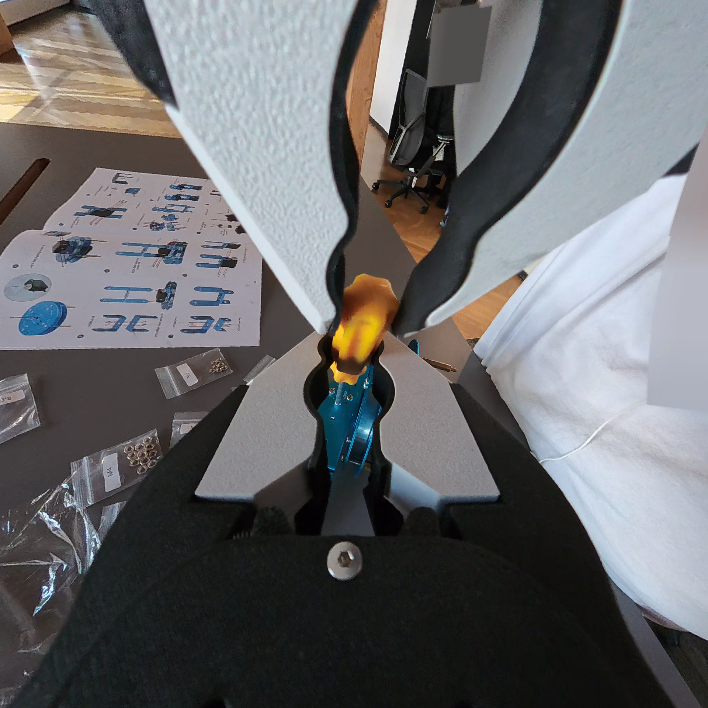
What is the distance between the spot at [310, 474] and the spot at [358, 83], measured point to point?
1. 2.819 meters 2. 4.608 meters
1
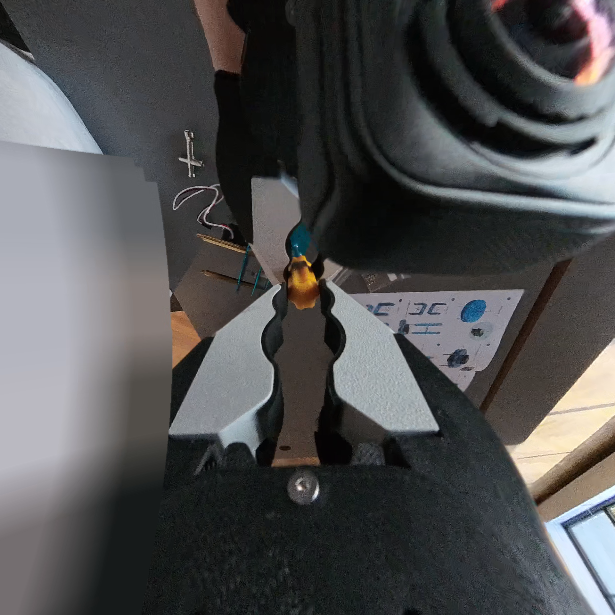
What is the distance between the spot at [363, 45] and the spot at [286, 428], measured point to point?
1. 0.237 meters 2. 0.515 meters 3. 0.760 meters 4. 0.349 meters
3
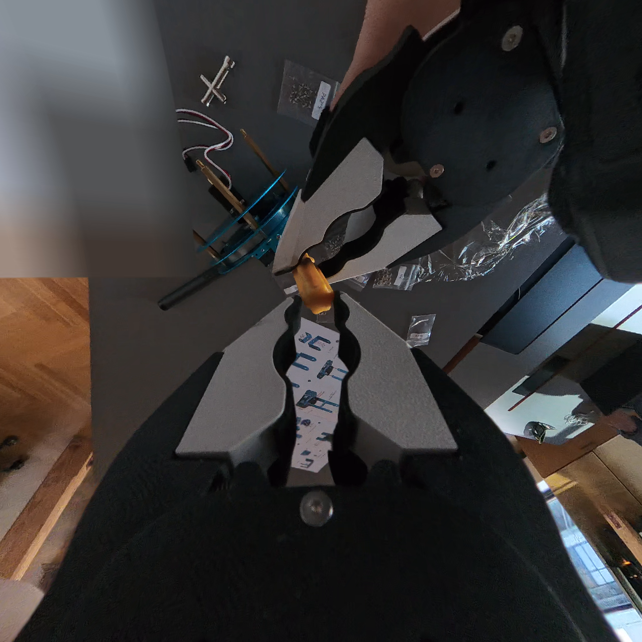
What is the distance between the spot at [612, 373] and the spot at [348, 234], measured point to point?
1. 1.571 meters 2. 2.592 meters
1
